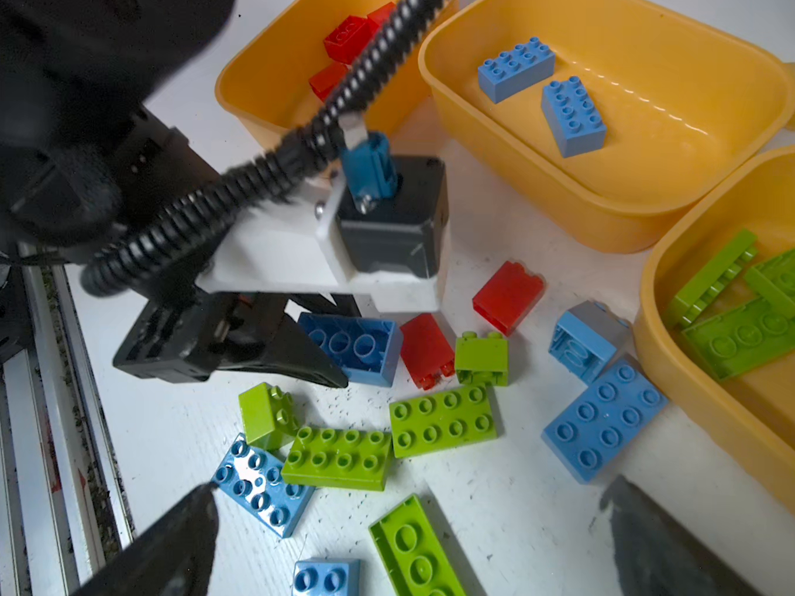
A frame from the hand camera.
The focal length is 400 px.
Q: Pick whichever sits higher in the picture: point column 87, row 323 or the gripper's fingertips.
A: point column 87, row 323
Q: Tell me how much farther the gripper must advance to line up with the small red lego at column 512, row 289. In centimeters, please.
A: 17.5 cm
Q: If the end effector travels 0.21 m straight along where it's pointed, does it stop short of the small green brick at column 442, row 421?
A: no
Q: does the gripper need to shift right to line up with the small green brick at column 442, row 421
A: yes
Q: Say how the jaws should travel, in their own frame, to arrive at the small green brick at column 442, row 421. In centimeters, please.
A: right: 1.9 cm, down: 9.7 cm, forward: 11.8 cm
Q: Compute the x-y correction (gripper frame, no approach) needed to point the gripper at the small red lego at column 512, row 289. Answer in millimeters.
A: right: 69 mm, down: 42 mm
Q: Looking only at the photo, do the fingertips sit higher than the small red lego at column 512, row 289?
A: no
